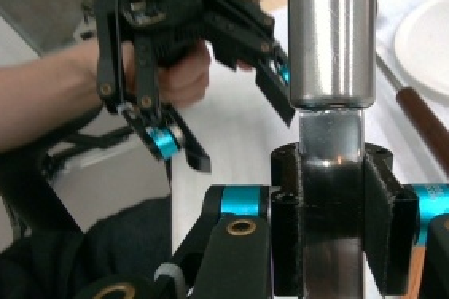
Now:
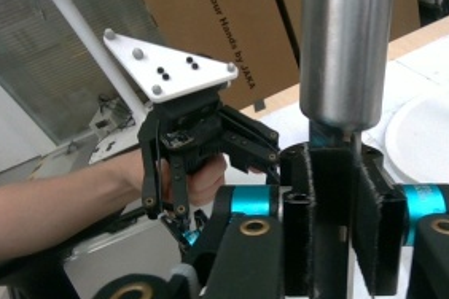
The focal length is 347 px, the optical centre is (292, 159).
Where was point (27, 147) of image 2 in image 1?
[10, 57]
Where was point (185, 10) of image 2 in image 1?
out of view
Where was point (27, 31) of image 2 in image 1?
out of view
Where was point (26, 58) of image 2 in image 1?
out of view
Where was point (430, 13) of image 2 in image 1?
out of view
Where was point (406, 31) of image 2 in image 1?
out of view
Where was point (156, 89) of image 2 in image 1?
out of view
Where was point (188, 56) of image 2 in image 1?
out of view
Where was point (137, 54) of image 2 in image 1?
out of view
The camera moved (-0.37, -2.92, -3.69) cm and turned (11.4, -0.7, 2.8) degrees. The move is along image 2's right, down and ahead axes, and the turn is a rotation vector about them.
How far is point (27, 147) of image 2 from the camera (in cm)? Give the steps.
Same point in image 1: (10, 57)
Lens distortion: small
Without the rotation = (10, 57) rotated by (-11.4, 0.7, -2.8) degrees = (23, 142)
Parallax in y = 142 − 147 = -5 px, too small to triangulate
Depth ≈ 266.7 cm
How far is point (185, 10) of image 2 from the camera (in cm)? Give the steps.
Same point in image 1: out of view, so can't triangulate
Depth ≈ 175.3 cm
